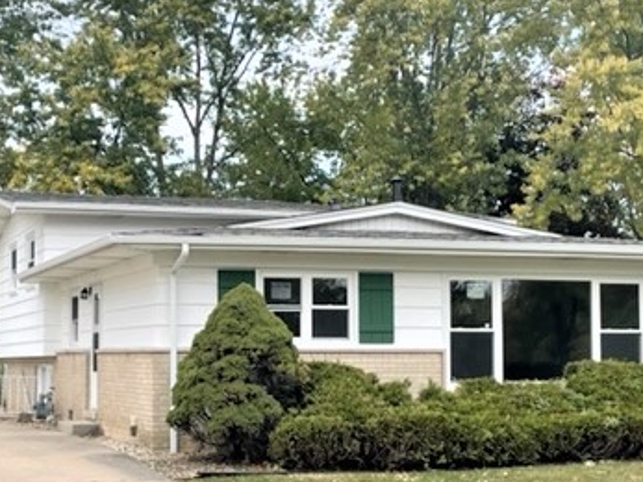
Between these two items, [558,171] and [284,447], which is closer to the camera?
[284,447]

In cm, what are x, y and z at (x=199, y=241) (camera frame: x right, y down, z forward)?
(-155, 1, 1383)

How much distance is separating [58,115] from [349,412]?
2329 cm

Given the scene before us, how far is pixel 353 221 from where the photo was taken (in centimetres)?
1740

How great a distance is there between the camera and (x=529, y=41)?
30452 mm

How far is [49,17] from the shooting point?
122ft

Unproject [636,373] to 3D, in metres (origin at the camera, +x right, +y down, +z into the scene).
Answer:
(4.07, 1.72, 14.42)

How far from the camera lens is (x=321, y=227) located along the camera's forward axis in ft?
55.4

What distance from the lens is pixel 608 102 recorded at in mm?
27077

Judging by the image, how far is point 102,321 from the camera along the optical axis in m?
17.1

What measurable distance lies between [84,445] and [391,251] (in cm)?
500

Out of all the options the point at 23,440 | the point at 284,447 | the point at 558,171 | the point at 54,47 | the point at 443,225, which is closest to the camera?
the point at 284,447

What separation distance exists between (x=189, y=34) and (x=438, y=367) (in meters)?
22.4

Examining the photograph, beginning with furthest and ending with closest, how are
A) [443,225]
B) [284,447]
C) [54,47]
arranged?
[54,47] > [443,225] > [284,447]

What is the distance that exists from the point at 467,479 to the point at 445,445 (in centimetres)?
84

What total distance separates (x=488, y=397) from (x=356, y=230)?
4221mm

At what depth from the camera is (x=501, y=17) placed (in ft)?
106

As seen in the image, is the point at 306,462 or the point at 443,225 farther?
the point at 443,225

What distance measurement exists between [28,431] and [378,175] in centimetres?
1626

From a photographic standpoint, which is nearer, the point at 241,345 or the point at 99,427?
the point at 241,345

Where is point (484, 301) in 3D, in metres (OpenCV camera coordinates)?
(2.38, 0.89, 16.20)

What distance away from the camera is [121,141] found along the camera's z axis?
3472cm

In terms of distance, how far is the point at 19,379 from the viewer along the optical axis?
71.9 feet
